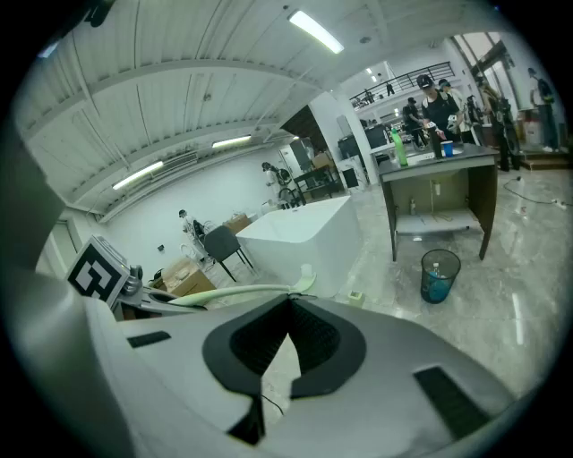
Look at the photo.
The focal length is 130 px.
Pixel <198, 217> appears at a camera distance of 359.5 centimeters.
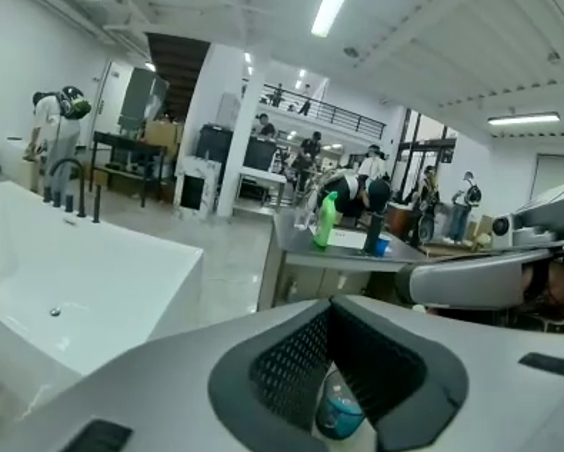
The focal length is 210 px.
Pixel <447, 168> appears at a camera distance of 407.9 centimeters.
